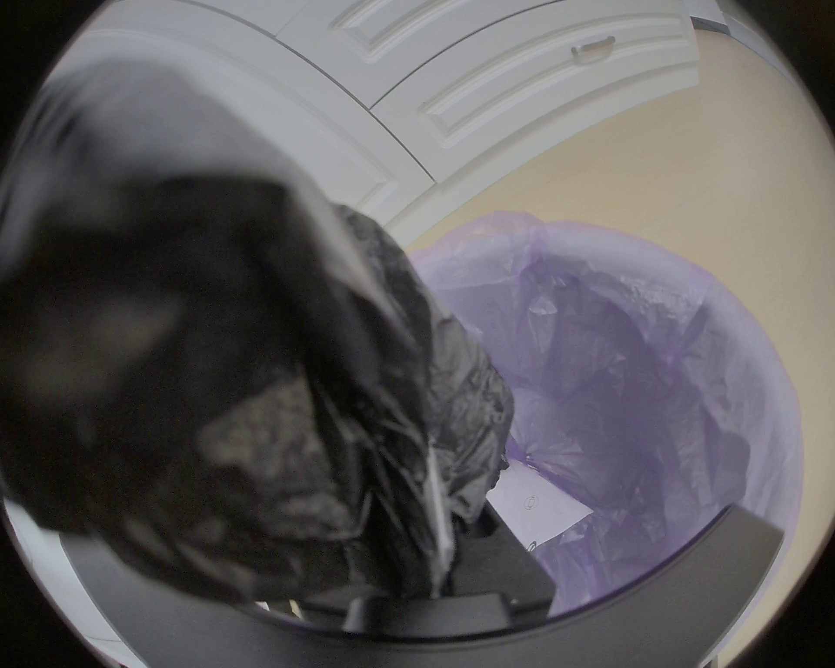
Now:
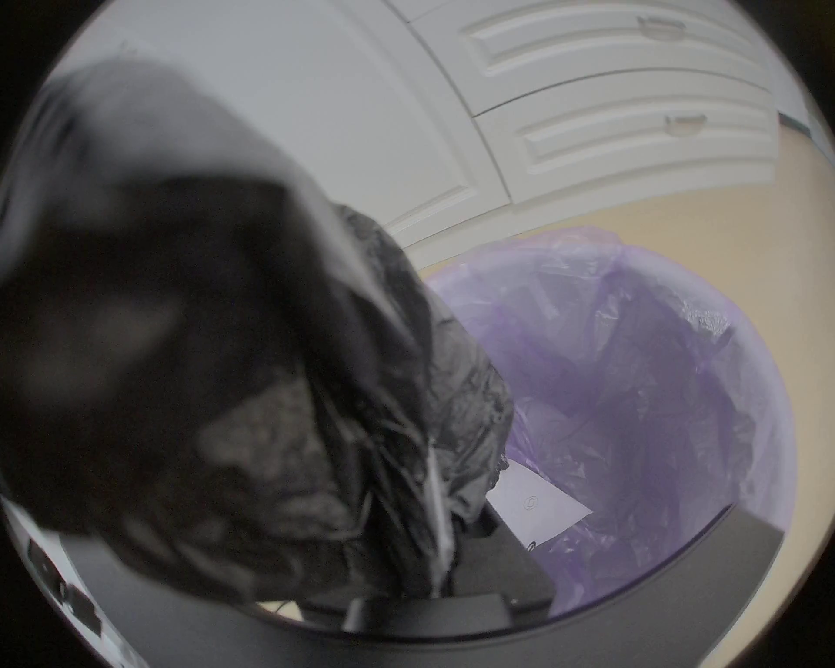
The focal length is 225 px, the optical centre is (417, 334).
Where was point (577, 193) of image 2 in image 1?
[500, 152]
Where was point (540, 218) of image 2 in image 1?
[470, 189]
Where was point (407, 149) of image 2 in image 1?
[314, 165]
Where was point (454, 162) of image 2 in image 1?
[365, 162]
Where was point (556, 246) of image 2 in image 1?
[459, 251]
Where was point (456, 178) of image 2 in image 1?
[372, 176]
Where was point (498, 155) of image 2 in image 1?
[406, 141]
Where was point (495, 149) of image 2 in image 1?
[402, 135]
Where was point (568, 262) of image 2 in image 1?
[476, 266]
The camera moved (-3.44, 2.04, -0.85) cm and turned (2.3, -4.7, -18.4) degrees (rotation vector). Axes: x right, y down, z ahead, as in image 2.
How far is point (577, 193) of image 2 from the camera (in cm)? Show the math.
Same point in image 1: (500, 152)
Lens distortion: too large to triangulate
Estimated depth ≈ 34.2 cm
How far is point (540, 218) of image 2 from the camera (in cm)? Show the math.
Same point in image 1: (470, 189)
Lens distortion: too large to triangulate
Estimated depth ≈ 41.2 cm
